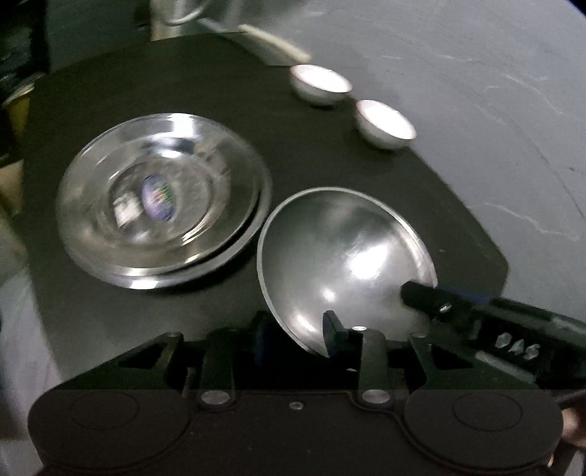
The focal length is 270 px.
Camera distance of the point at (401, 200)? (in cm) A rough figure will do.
Relative to the camera, the point at (401, 200) sits at a depth of 29 cm.
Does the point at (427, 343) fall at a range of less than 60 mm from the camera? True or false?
false
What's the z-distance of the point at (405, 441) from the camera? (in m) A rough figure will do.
The z-distance from the camera to the point at (405, 441) is 0.04 m.
